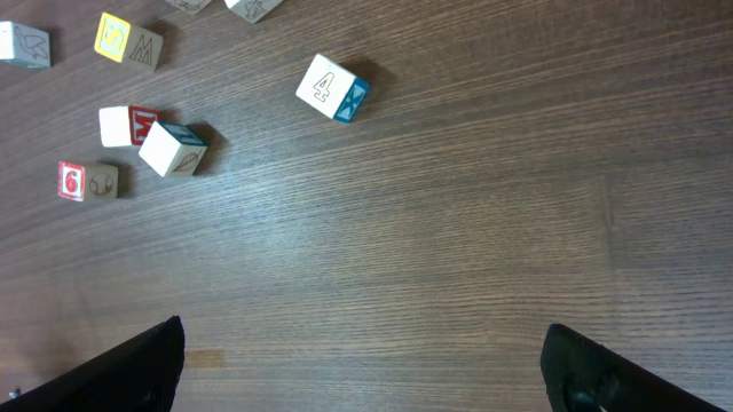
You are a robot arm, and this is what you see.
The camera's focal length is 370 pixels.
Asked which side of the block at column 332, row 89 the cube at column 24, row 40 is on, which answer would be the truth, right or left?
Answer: left
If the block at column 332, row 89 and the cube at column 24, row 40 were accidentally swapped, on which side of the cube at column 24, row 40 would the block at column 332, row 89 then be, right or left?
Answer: left
